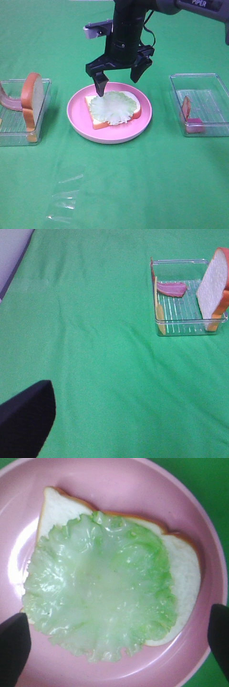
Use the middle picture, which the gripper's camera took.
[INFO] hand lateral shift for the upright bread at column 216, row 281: right by 13 cm
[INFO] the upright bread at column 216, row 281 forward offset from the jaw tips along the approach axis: 33 cm
